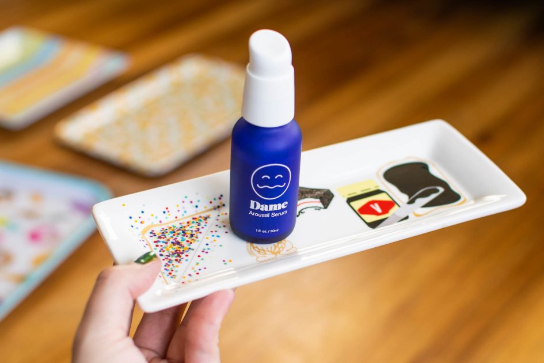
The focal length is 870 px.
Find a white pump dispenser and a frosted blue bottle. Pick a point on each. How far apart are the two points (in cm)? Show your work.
White pump dispenser: pixel (269, 81), depth ≈ 39.4 cm
Frosted blue bottle: pixel (266, 146), depth ≈ 40.7 cm
Gap across the image ≈ 2.9 cm
Depth gap = 40.7 − 39.4 = 1.3 cm
Distance = √(gap across the image² + depth gap²) = √(2.9² + 1.3²) = 3.2 cm
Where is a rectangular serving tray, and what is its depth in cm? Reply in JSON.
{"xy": [328, 210], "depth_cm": 46.8}
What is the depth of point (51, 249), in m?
0.557
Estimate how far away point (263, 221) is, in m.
0.431
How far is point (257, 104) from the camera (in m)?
0.400
